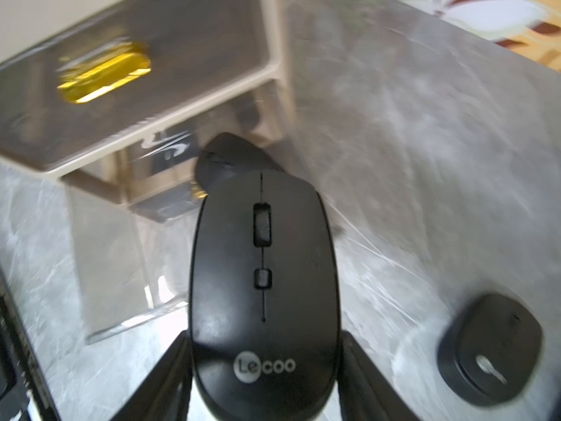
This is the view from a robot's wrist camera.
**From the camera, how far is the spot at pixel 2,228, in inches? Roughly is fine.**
Around 14 in.

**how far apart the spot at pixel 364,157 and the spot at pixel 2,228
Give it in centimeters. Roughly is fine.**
Around 57 cm.

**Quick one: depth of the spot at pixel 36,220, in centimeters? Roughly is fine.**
Around 35 cm.

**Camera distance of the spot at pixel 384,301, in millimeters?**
Around 265 mm.

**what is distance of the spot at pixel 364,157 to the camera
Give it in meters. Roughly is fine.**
Around 0.31 m.

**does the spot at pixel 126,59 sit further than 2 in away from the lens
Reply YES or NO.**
YES.

